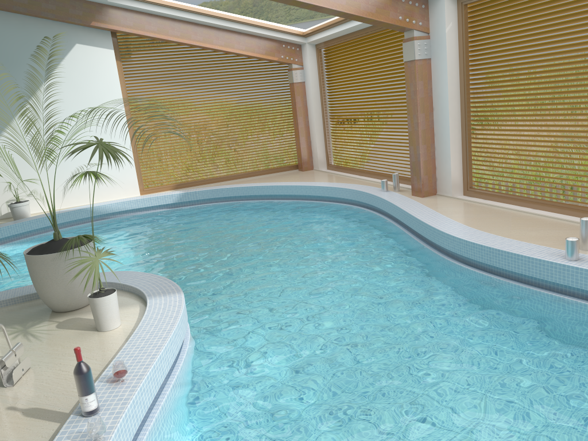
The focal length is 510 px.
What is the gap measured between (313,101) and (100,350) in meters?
9.34

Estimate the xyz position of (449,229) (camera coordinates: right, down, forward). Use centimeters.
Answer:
(189, 11, 616)

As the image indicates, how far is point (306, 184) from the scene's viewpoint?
10.5m

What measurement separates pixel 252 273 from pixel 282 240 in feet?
4.68

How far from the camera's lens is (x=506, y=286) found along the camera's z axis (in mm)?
5142

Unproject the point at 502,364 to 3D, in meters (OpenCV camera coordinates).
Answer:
(1.54, 1.07, 3.76)

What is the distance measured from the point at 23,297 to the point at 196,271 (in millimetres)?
2041

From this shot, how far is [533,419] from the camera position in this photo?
123 inches

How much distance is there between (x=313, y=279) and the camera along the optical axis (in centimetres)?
595

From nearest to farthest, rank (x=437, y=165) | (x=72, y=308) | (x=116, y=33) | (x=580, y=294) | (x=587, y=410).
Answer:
1. (x=587, y=410)
2. (x=580, y=294)
3. (x=72, y=308)
4. (x=437, y=165)
5. (x=116, y=33)

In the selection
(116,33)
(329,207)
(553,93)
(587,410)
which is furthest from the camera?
(116,33)

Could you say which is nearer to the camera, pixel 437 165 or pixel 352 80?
pixel 437 165

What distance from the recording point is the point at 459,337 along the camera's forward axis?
423 cm

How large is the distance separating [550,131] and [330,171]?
6143mm

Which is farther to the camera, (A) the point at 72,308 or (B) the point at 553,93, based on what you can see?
(B) the point at 553,93

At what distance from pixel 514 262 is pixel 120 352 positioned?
3.81 m

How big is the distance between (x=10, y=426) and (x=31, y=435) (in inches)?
8.9

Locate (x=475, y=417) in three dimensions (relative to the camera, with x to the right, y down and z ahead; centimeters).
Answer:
(115, 124, 322)

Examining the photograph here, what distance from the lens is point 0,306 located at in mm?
5420

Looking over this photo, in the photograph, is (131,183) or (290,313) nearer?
(290,313)

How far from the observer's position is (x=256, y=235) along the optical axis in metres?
8.25

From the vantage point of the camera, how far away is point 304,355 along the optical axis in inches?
166

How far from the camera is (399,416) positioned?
3311mm
